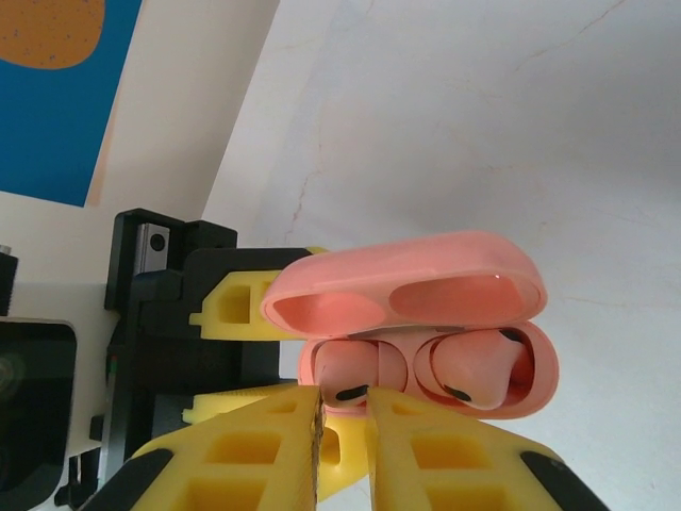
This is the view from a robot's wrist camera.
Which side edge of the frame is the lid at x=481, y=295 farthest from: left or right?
left
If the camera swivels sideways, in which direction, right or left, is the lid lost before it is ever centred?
left
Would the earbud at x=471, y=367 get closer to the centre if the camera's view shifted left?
no
